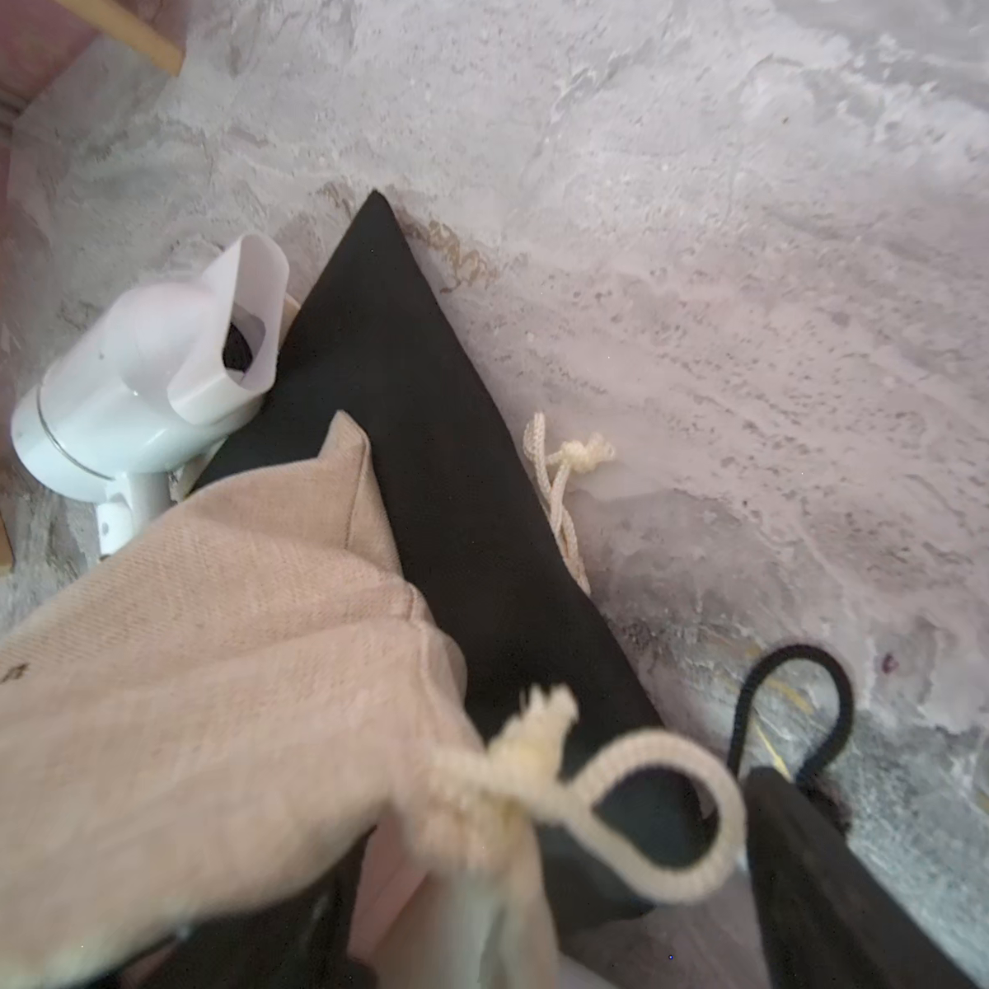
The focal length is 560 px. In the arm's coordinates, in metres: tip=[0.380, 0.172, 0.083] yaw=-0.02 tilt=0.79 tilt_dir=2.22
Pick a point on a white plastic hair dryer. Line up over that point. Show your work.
White plastic hair dryer: at (163, 379)
Where the gripper would land: (684, 711)
Gap right in the picture ≈ -0.186 m
Gap up in the picture ≈ 0.102 m
Picture right, in the arm's axes = (cos(yaw), sin(yaw)) = (cos(-0.02), sin(-0.02)) = (1.000, -0.020)
Picture up, in the arm's axes = (-sin(yaw), cos(yaw)) = (0.020, 1.000)
Move = gap right × picture right + gap up × picture up = -0.186 × (1.000, -0.020) + 0.102 × (0.020, 1.000) = (-0.184, 0.106) m
Target = tip + move = (0.380, 0.172) + (-0.184, 0.106) = (0.196, 0.278) m
Length of the move = √((-0.184)² + 0.106²) = 0.212 m
Lined up to begin with (within 0.02 m)? 0.212 ≥ 0.02, so no
